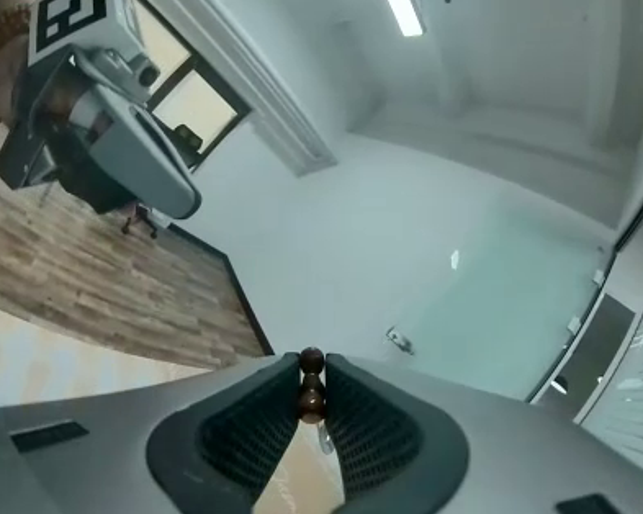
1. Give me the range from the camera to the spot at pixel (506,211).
1.57 m.
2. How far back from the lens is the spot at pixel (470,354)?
1.34 m.
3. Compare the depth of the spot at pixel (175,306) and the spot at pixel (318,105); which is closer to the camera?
The spot at pixel (175,306).
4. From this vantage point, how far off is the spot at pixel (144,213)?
2.51 m.
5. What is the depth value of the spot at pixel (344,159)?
2.93 m.
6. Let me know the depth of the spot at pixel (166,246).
2.45 m.
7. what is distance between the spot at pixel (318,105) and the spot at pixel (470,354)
3.06 m.
